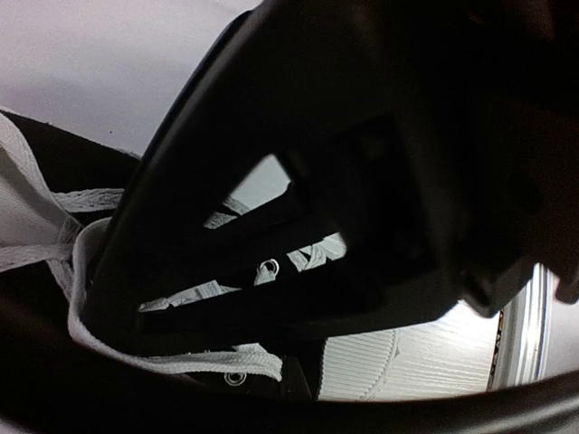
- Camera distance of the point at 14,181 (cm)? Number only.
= 8.4
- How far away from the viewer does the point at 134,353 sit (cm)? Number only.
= 6.8
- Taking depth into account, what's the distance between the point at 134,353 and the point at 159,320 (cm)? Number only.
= 1.5
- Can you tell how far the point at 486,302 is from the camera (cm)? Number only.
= 4.9
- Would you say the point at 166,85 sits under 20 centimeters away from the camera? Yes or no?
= yes
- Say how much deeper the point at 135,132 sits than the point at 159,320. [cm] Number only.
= 8.2
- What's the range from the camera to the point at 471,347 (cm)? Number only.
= 21.2
